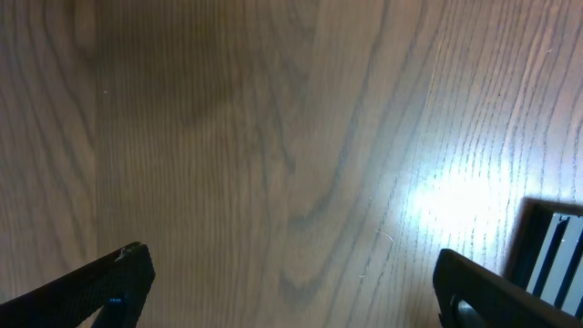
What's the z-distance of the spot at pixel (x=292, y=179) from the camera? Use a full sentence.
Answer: The range from the camera to the spot at pixel (x=292, y=179) is 25.7 centimetres.
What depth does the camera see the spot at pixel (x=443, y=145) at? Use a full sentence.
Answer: The estimated depth of the spot at pixel (x=443, y=145) from the camera is 24.4 centimetres.
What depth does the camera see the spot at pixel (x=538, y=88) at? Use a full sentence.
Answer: Measured from the camera, the spot at pixel (x=538, y=88) is 23.1 centimetres away.
